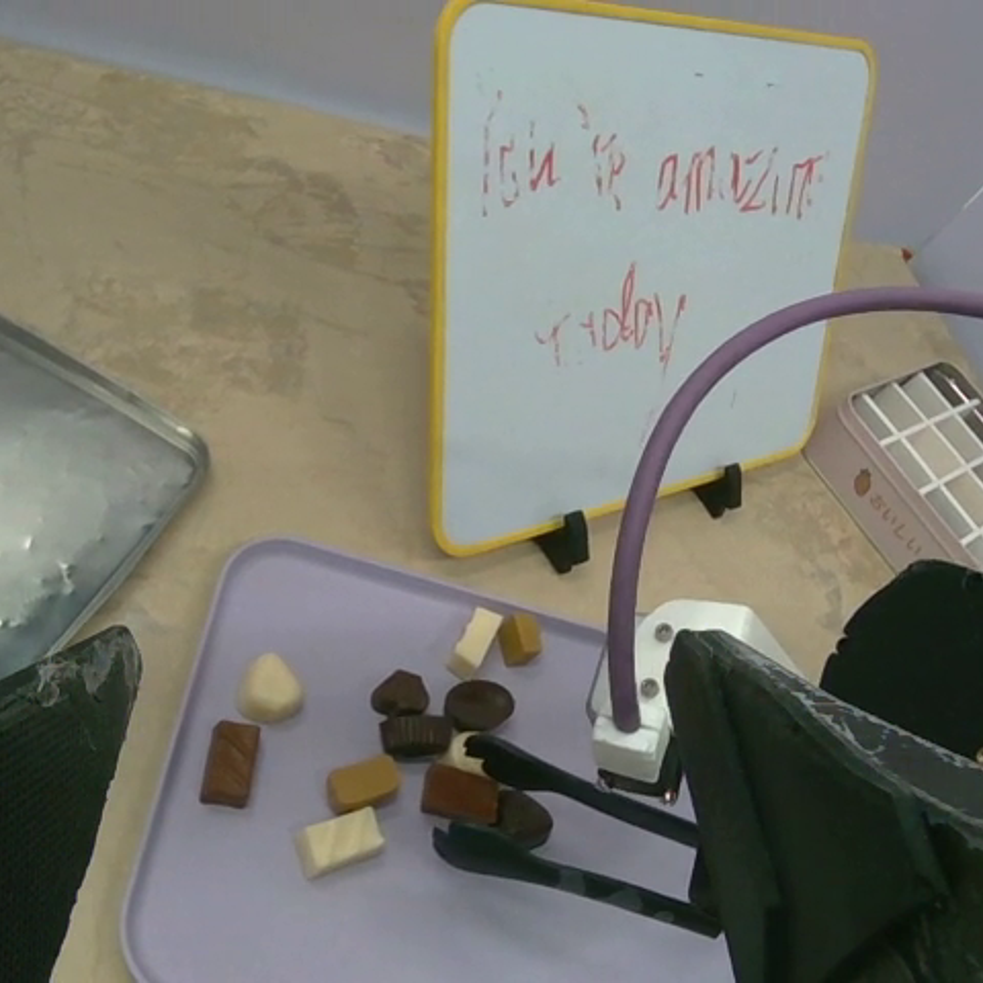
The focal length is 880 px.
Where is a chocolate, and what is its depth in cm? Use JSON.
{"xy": [476, 705], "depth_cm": 44.5}
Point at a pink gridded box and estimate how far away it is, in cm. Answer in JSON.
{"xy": [951, 496], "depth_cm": 67.0}
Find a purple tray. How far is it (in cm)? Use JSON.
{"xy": [398, 920], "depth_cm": 39.0}
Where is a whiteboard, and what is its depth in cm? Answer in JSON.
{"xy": [650, 134], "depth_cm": 46.9}
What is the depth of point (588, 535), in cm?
52.3
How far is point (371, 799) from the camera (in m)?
0.400
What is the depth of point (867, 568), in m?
0.658
